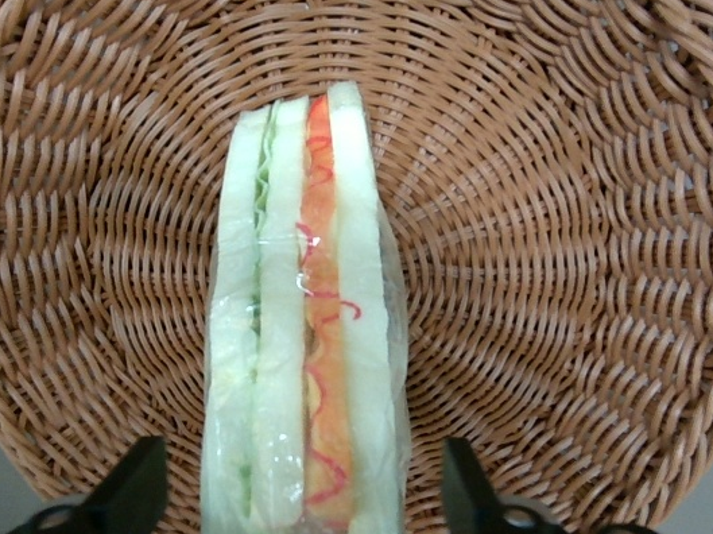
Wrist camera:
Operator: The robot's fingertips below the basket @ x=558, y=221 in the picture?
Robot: Yes.
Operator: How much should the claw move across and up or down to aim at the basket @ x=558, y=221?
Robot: That's 0.095 m to the right and 0.069 m up.
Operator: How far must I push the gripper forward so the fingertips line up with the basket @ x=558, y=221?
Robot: About 0.053 m, forward only.
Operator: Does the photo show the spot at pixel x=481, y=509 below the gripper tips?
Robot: Yes.
